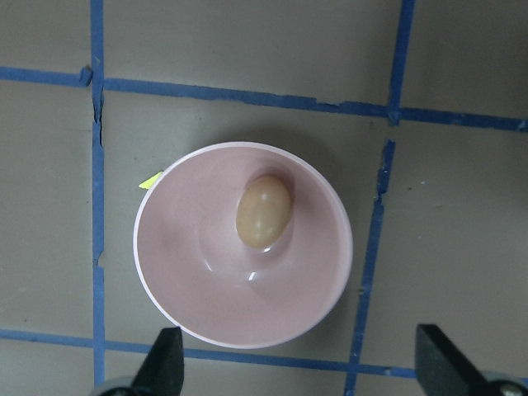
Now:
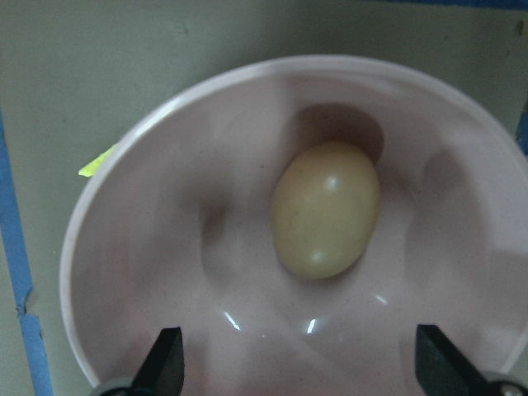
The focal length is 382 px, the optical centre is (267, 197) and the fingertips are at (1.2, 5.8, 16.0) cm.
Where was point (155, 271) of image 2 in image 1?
[174, 239]
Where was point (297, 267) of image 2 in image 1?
[247, 241]
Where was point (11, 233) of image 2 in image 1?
[97, 216]
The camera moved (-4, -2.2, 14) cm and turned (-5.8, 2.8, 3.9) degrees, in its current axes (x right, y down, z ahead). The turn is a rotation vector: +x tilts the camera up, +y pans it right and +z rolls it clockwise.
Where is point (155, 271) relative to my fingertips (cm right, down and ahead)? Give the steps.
Same point in image 1: (174, 239)
Lens distortion: small
With the camera's turn undone = (174, 239) rotated by (5.8, -2.8, -3.9) degrees = (156, 207)
Disparity in y = 207 - 271 = -64 px
Pixels from centre = 207 - 197 = 10 px
Depth = (focal length · move down - pixels from centre · move ahead) / disparity = (382 · (-2.2) - 10 · 14) / (-64) = (-840.4 - 140) / (-64) = -980.4 / (-64) = 15.3 cm
Right of the camera = (x - centre x) · depth / focal length = (155 - 267) · 15.3 / 382 = -4.5 cm
Down from the camera = (y - centre y) · depth / focal length = (271 - 197) · 15.3 / 382 = 3.0 cm
Offset = (right, down, depth) - fingertips = (-4.5, 3.0, 15.3) - (1.2, 5.8, 16.0) = (-5.7, -2.8, -0.7) cm
Would closing now pinch that exact spot? no
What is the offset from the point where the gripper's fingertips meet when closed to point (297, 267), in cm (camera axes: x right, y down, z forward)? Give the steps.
Same point in image 1: (247, 241)
Lens distortion: small
With the camera's turn undone = (247, 241) rotated by (5.8, -2.8, -3.9) degrees = (230, 204)
Disparity in x = 230 - 297 = -67 px
Pixels from centre = 230 - 267 = -37 px
Depth = (focal length · move right - pixels from centre · move ahead) / disparity = (382 · (-4) - (-37) · 14) / (-67) = (-1528 - (-518)) / (-67) = -1010 / (-67) = 15.1 cm
Right of the camera = (x - centre x) · depth / focal length = (297 - 267) · 15.1 / 382 = 1.2 cm
Down from the camera = (y - centre y) · depth / focal length = (267 - 197) · 15.1 / 382 = 2.8 cm
Offset = (right, down, depth) - fingertips = (1.2, 2.8, 15.1) - (1.2, 5.8, 16.0) = (0.0, -3.0, -0.9) cm
Would closing now pinch that exact spot? no
